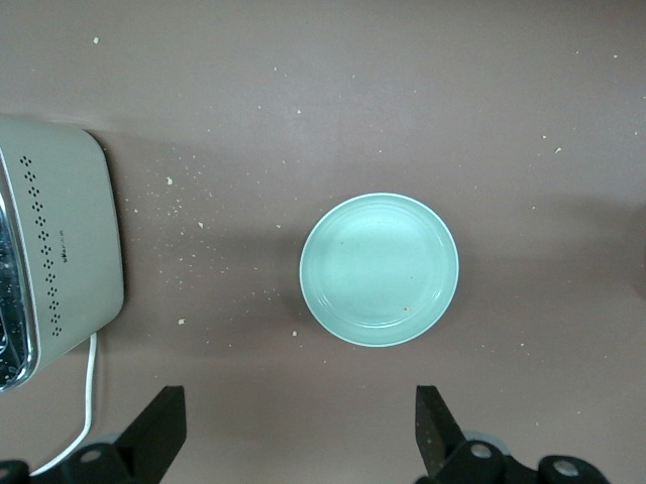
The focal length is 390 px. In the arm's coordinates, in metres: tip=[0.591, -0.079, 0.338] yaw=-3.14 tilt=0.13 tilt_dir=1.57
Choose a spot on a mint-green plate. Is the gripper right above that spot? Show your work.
Mint-green plate: at (379, 269)
Going straight down, the gripper lands at: (317, 238)
Gap right in the picture ≈ 0.077 m
Gap up in the picture ≈ -0.045 m
Picture right, in the arm's axes = (cos(yaw), sin(yaw)) = (cos(-3.14), sin(-3.14)) = (-1.000, -0.002)
Picture up, in the arm's axes = (-sin(yaw), cos(yaw)) = (0.002, -1.000)
Move = gap right × picture right + gap up × picture up = 0.077 × (-1.000, -0.002) + (-0.045) × (0.002, -1.000) = (-0.077, 0.045) m
Target = tip + move = (0.591, -0.079) + (-0.077, 0.045) = (0.514, -0.034) m
Length of the move = √((-0.077)² + 0.045²) = 0.089 m
Lined up (within 0.02 m)? 0.089 ≥ 0.02, so no
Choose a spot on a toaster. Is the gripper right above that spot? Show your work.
Toaster: at (61, 253)
Going straight down, the gripper lands at: (317, 238)
Gap right in the picture ≈ -0.242 m
Gap up in the picture ≈ 0.013 m (measured parallel to the ground, though from here the point appears below the landing spot)
Picture right, in the arm's axes = (cos(yaw), sin(yaw)) = (cos(-3.14), sin(-3.14)) = (-1.000, -0.002)
Picture up, in the arm's axes = (-sin(yaw), cos(yaw)) = (0.002, -1.000)
Move = gap right × picture right + gap up × picture up = -0.242 × (-1.000, -0.002) + 0.013 × (0.002, -1.000) = (0.242, -0.013) m
Target = tip + move = (0.591, -0.079) + (0.242, -0.013) = (0.833, -0.092) m
Length of the move = √(0.242² + (-0.013)²) = 0.242 m
Lined up (within 0.02 m)? 0.242 ≥ 0.02, so no
